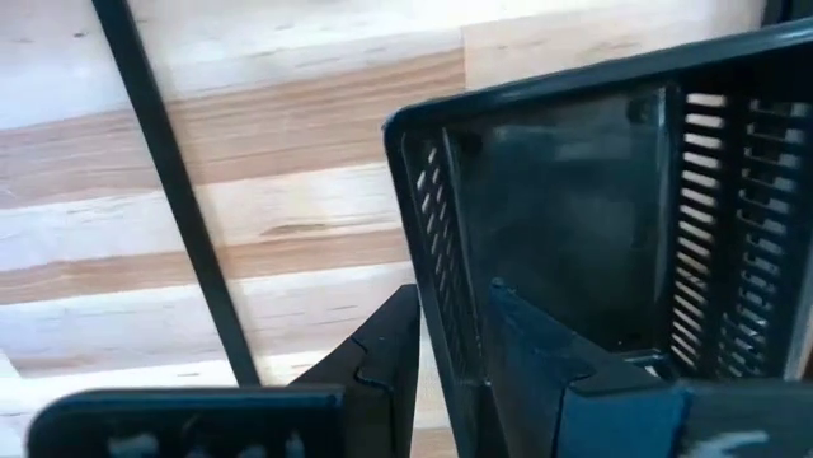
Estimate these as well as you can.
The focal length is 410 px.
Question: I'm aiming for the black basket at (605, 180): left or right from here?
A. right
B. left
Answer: A. right

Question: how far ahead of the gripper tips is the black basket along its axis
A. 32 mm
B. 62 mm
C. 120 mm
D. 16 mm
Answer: B. 62 mm

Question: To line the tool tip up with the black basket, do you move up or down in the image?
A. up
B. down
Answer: A. up

